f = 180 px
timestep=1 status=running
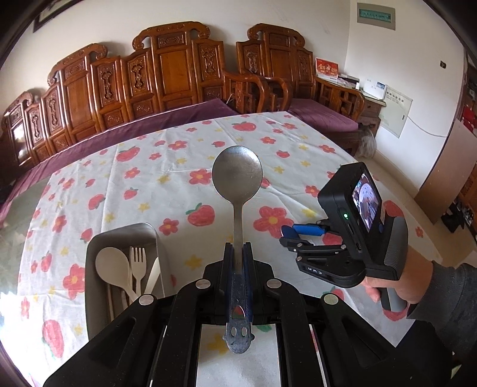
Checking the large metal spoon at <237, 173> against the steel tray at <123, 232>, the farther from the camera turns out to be the steel tray.
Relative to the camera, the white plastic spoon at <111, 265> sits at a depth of 21.2 cm.
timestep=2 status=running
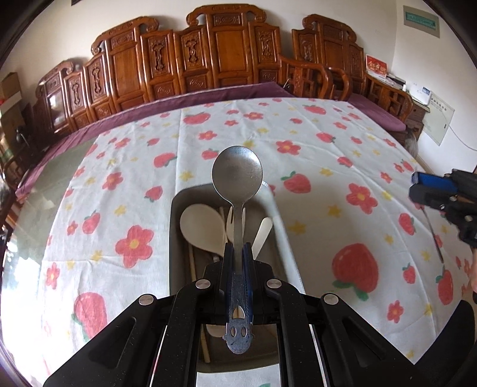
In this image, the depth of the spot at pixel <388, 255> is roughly 20.4 cm.
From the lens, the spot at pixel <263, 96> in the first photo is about 70.4 cm away.
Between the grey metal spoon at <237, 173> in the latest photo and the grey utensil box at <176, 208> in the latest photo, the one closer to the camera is the grey metal spoon.
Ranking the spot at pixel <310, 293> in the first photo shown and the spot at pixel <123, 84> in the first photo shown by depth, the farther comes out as the spot at pixel <123, 84> in the first photo shown.
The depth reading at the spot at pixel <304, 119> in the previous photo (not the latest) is 86.9 cm.
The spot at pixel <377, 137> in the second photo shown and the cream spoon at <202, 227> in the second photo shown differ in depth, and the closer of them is the cream spoon at <202, 227> in the second photo shown.
